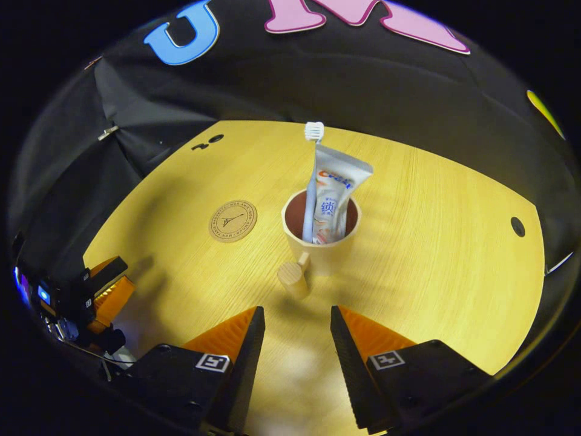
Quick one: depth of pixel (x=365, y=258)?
about 23.3 cm

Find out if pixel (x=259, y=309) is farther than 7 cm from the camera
yep

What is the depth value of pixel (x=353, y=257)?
about 23.8 cm

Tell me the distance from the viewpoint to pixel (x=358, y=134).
about 42.5 cm

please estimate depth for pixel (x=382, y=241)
about 24.3 cm

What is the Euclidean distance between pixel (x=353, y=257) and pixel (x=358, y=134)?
about 36.0 cm

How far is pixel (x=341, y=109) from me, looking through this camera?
about 37.8 cm

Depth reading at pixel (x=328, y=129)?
about 46.5 cm

